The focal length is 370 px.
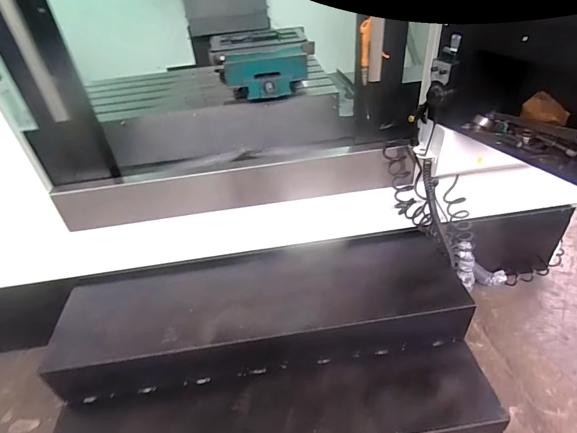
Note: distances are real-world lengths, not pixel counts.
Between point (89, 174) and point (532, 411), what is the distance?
186.5 cm

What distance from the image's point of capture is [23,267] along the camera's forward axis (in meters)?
1.747

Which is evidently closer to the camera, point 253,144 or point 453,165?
point 453,165

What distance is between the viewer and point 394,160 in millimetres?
1353

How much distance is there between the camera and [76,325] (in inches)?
53.53

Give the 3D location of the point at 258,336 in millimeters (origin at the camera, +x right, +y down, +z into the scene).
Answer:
(-103, 416, 1282)

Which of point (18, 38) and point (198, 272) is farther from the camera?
point (198, 272)

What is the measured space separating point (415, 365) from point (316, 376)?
0.367 m

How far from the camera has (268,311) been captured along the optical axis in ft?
4.817

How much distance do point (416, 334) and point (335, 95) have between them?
38.93 inches

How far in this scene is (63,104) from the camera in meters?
1.139

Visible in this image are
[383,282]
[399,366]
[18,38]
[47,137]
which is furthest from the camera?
[383,282]

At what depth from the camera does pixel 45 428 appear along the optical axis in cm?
151.1

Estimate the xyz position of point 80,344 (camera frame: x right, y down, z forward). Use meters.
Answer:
(-0.745, 0.459, 1.326)

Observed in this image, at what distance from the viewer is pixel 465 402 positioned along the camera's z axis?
125.6cm

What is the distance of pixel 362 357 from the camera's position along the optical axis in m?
1.388

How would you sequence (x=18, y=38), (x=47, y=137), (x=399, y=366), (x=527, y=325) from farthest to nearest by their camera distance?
(x=527, y=325)
(x=399, y=366)
(x=47, y=137)
(x=18, y=38)

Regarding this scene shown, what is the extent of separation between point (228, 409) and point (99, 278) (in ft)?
2.442

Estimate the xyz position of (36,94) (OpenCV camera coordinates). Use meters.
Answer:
(-0.758, -0.366, 1.112)

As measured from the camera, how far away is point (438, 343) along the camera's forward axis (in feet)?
4.459

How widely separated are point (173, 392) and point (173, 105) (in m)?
1.328

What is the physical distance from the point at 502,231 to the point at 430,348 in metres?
0.803

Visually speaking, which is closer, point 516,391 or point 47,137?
point 47,137
